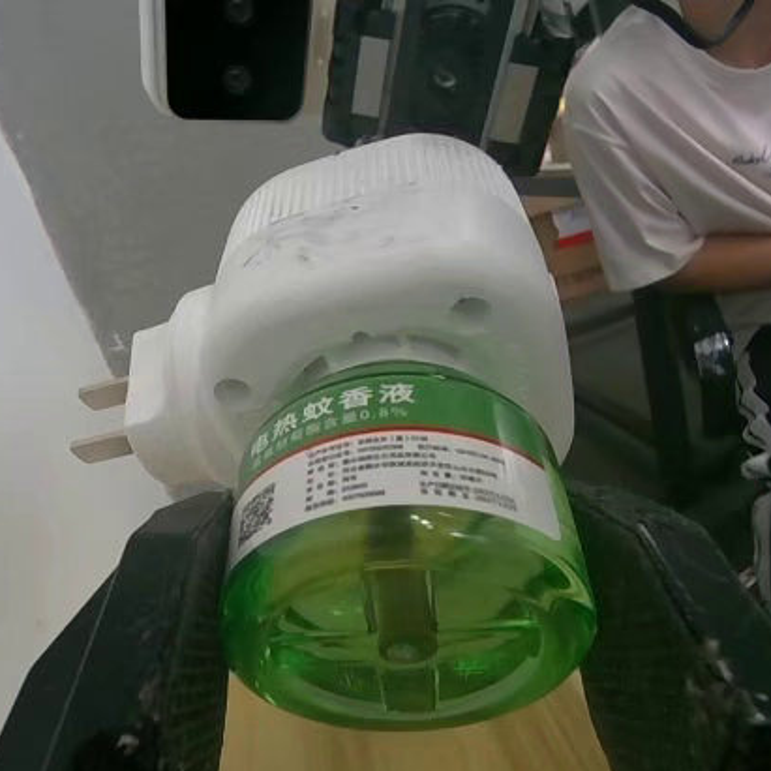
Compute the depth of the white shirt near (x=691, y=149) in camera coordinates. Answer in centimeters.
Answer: 88.4
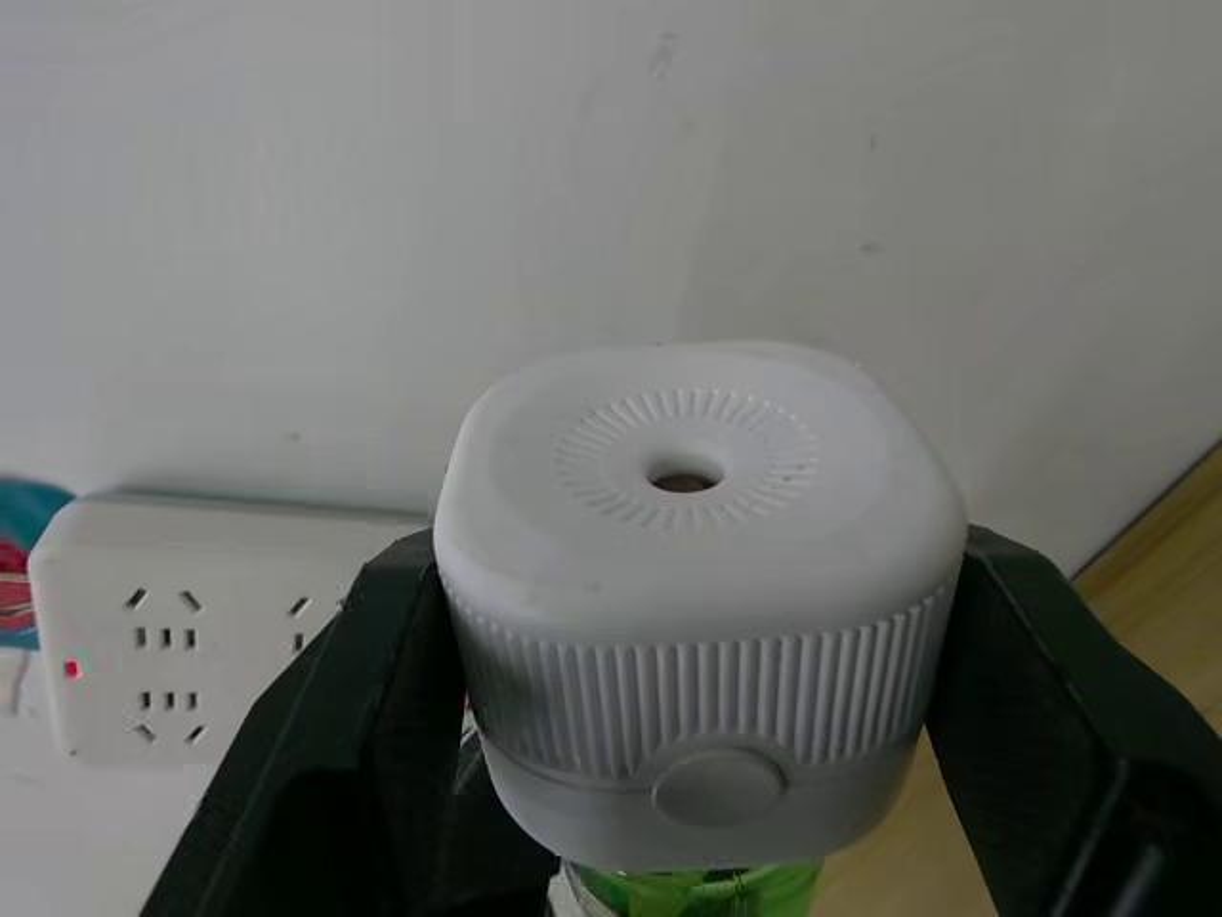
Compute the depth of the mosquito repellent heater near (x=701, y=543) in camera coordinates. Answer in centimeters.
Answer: 7.2
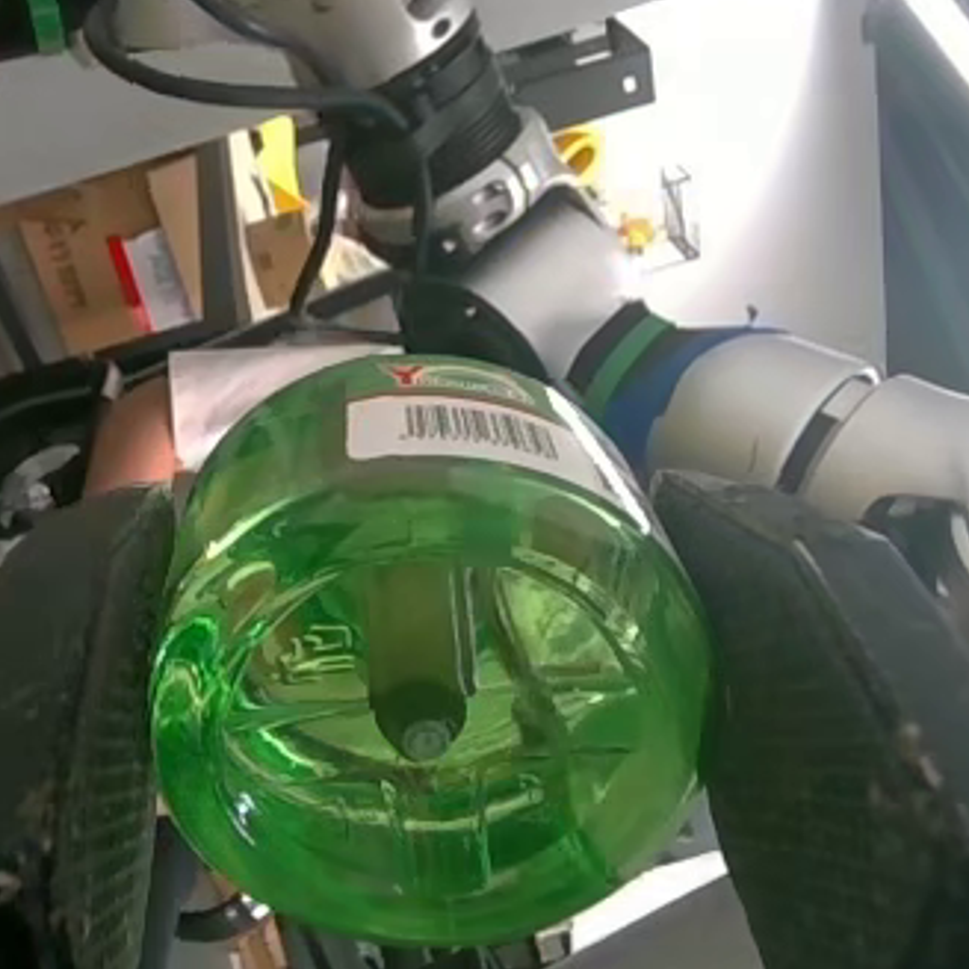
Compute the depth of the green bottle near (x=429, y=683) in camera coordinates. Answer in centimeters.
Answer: 8.4
